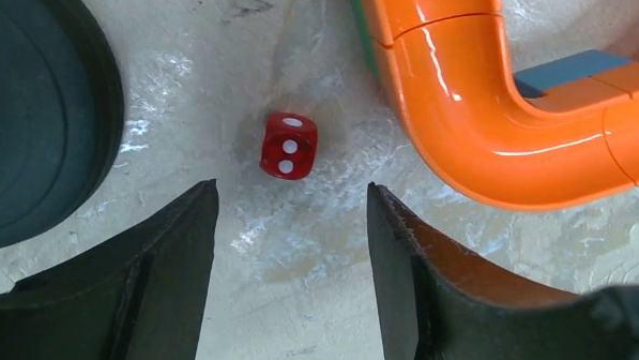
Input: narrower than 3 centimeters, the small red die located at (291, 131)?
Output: Yes.
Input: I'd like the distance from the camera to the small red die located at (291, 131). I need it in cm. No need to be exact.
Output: That's 15 centimeters.
